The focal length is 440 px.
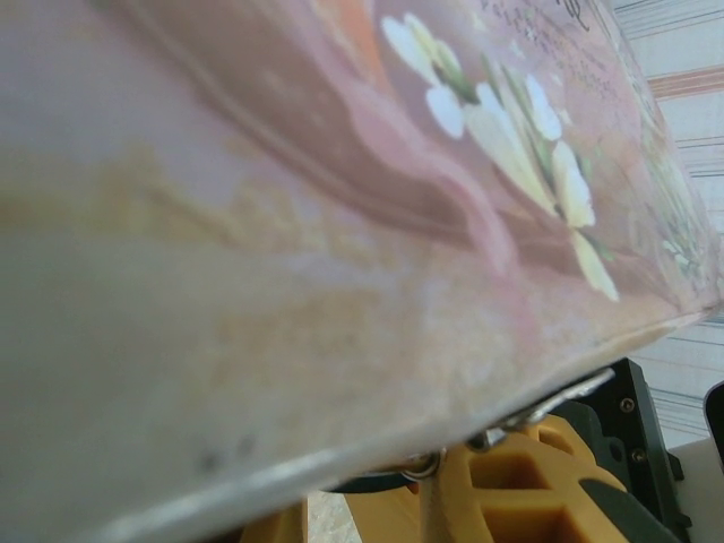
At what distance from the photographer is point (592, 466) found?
6.2 cm

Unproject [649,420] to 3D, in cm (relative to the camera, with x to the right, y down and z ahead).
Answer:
(9.1, 4.7, 13.6)

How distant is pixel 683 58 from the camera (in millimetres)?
560

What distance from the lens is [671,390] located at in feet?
1.898

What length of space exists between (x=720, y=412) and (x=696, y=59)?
2.076ft

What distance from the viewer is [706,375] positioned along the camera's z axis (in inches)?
21.85

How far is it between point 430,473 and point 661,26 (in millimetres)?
726

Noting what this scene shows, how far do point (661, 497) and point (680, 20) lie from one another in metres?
0.671

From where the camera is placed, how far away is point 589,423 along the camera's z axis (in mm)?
126

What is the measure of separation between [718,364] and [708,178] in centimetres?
23.4

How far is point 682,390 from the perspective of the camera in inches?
22.49

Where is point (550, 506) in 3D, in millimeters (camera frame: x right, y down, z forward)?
(25, 31, 57)

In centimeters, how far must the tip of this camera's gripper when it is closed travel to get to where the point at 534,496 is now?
4.2

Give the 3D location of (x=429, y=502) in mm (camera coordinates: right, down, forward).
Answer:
(10, 32, 60)

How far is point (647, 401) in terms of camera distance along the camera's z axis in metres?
0.141

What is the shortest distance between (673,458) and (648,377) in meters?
0.559

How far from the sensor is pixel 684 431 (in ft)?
1.878

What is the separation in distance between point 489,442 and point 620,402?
3.82 inches

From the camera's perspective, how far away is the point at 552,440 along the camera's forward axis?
0.119m
